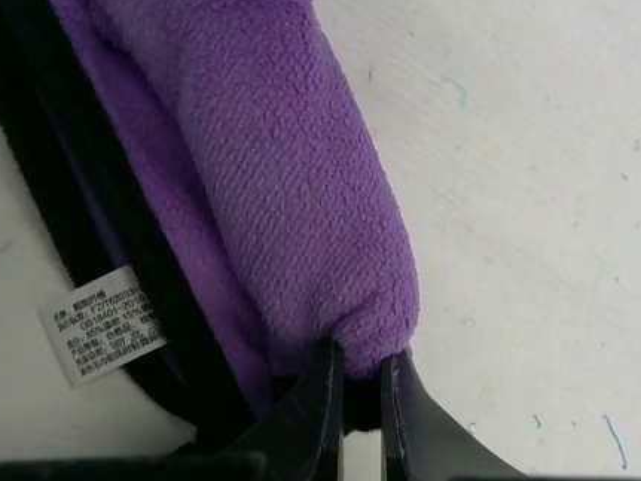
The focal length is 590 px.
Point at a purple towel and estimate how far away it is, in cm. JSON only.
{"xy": [189, 23], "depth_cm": 13.6}
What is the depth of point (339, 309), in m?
0.136
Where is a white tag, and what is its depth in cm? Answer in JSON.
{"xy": [104, 325], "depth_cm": 14.2}
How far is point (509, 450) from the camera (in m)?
0.206
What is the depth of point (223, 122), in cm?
13.5
